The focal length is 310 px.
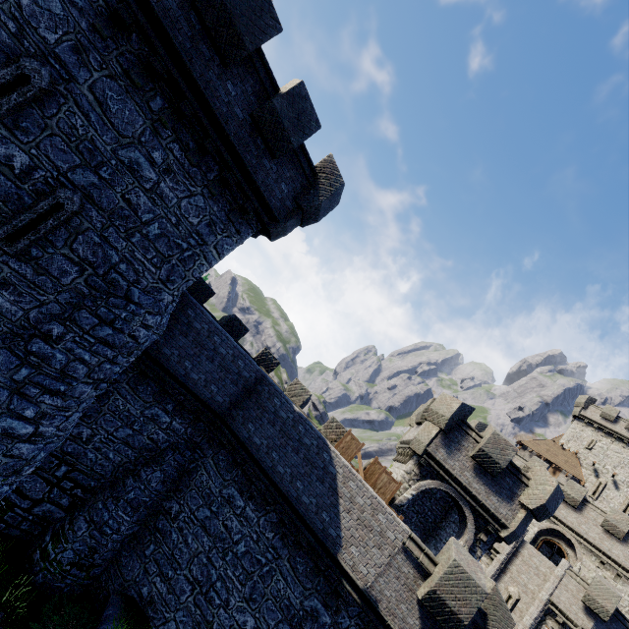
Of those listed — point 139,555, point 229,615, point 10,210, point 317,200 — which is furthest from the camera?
point 139,555

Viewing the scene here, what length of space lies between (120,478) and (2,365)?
728cm

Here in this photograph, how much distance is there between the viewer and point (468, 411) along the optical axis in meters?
17.0

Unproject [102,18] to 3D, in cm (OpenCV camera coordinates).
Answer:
(-471, -659, 699)

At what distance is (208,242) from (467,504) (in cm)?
1691

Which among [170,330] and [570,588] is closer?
[170,330]

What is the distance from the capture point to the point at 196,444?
13.9 meters

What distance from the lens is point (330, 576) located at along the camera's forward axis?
1173 cm

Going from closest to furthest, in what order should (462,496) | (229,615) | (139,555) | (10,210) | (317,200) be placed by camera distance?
1. (10,210)
2. (317,200)
3. (229,615)
4. (139,555)
5. (462,496)

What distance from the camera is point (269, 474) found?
12742 millimetres

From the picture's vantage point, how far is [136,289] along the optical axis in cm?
940

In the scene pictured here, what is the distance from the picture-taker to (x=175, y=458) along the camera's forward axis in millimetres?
13320

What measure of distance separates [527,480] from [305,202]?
55.4 ft

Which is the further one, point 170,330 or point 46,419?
point 170,330

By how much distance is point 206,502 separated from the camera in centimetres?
1302

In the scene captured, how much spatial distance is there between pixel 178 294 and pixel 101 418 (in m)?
6.32

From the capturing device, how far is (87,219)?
8227mm

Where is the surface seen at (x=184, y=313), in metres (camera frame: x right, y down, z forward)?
(-5.13, -0.06, 12.38)

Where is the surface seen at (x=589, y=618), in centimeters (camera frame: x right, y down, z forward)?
(1777, 1968, 2034)

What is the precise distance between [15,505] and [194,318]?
364 inches

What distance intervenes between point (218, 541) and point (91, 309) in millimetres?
10126

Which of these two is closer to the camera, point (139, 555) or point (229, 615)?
point (229, 615)

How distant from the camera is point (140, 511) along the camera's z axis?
1243cm
